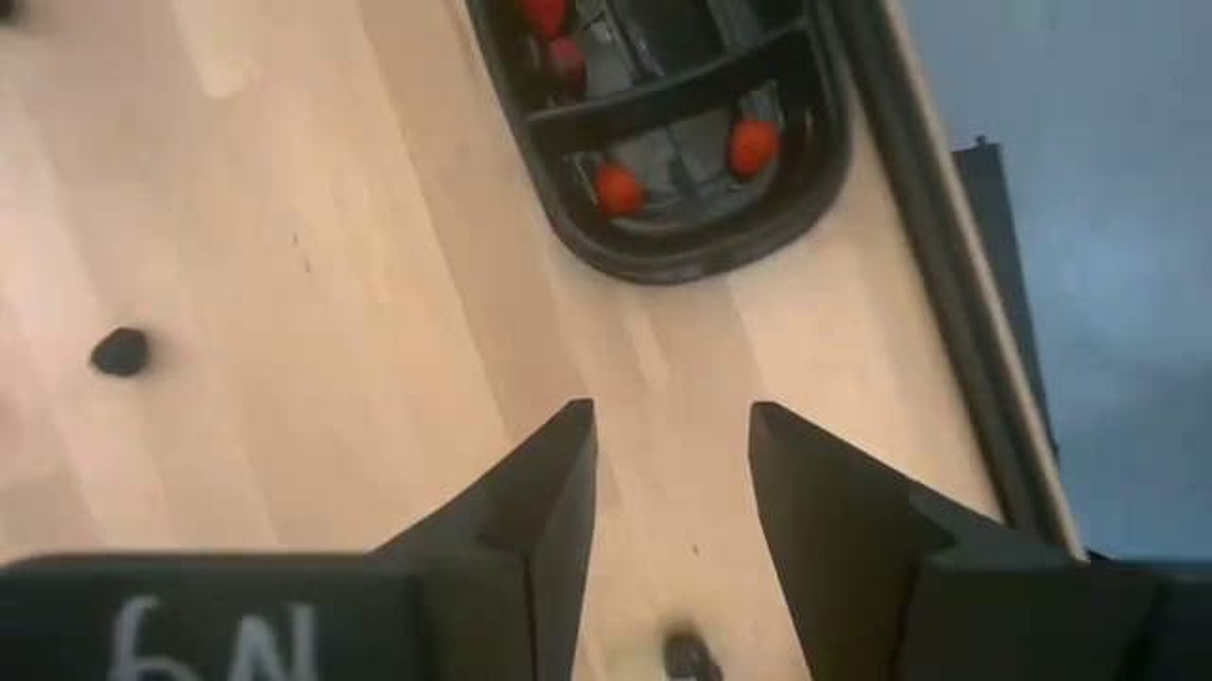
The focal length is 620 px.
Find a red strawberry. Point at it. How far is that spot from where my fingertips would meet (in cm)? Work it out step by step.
Where the fingertips would meet: pixel (667, 447), depth: about 10.9 cm
Red strawberry: pixel (616, 186), depth: about 30.7 cm
Ahead = object depth - fingertip depth = 30.7 - 10.9 = 19.8 cm
Right of the fingertips: about -0.6 cm
Down from the fingertips: about -9.6 cm
Total distance = sqrt(ahead^2 + right^2 + down^2) = sqrt(19.8^2 + (-0.6)^2 + (-9.6)^2) = 22.0 cm
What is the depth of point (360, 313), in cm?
33.1
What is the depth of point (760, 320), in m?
0.330
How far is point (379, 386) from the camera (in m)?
0.331
